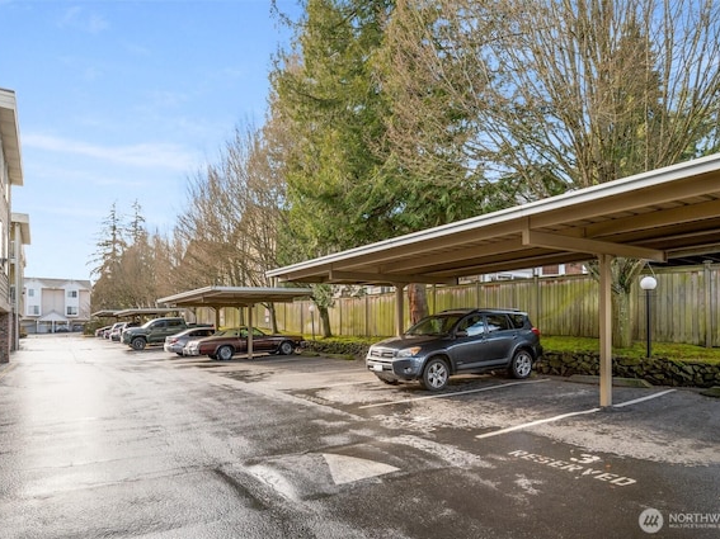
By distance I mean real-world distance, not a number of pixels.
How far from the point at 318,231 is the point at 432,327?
6569mm

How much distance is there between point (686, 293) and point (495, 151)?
18.7 ft

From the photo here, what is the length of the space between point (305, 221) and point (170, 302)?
35.1 feet

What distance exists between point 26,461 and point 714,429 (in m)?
8.99

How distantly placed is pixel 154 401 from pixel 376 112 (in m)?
10.2

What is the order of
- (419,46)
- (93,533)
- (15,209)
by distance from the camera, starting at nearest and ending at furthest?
(93,533) < (419,46) < (15,209)

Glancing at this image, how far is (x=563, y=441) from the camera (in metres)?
6.87

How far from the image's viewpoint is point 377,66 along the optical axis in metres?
14.0

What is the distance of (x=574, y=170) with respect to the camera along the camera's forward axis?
39.3 feet

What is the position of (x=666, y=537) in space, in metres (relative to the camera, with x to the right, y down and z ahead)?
(2.32, 2.03, 4.04)

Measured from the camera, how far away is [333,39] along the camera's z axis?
55.1ft

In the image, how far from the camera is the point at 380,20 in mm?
15664

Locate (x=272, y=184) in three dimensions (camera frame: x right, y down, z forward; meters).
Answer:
(-4.10, -3.97, 24.40)

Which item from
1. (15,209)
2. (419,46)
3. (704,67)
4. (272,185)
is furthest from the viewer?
(15,209)

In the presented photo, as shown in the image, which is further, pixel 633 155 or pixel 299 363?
pixel 299 363

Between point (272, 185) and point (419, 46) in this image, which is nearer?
point (419, 46)

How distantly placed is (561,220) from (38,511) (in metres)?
7.43

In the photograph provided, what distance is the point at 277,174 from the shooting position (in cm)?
2416

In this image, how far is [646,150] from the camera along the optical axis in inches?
424

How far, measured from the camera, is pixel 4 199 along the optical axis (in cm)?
2072

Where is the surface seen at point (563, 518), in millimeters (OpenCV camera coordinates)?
(1693, 2076, 4415)

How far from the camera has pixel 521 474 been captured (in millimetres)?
5537

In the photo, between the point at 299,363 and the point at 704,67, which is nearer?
the point at 704,67
